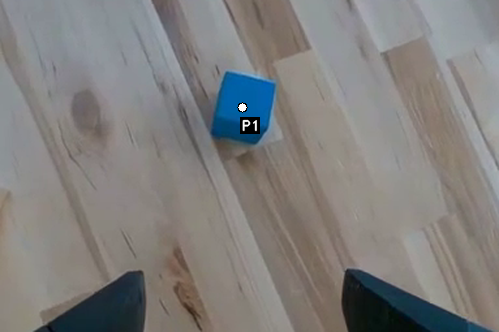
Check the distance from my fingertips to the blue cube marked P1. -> 15.5 centimetres.
